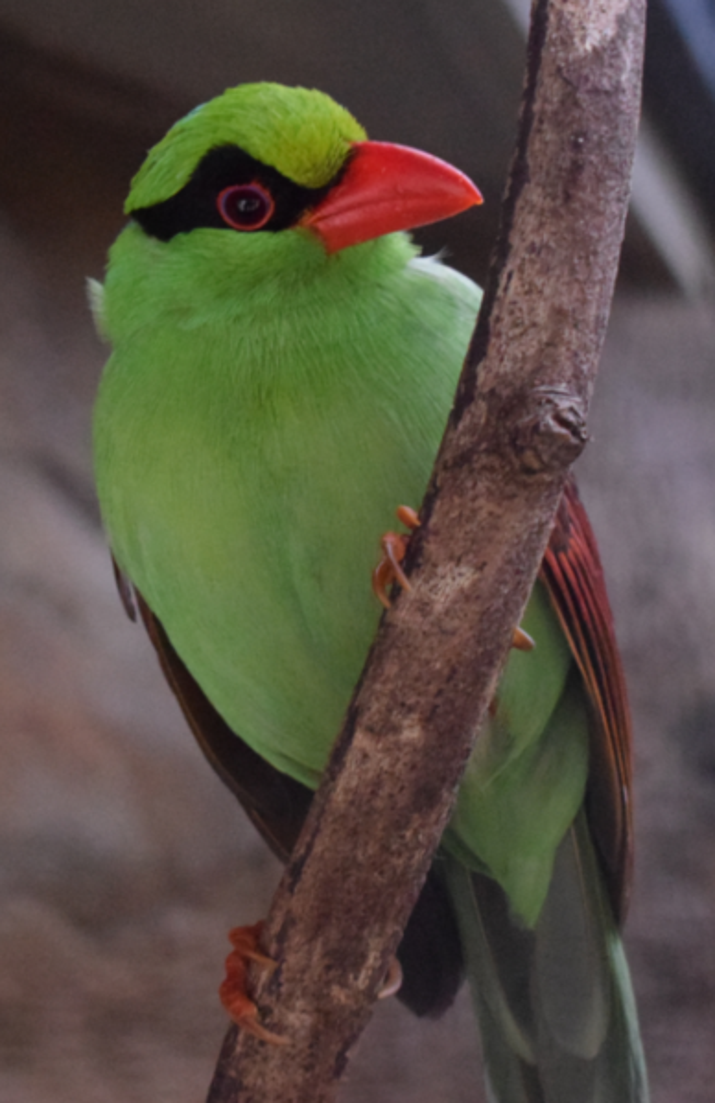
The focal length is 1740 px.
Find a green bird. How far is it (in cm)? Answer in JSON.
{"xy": [293, 533], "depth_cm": 32.1}
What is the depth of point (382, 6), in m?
0.438
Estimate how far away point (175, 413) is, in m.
0.324
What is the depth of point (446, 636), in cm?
28.1
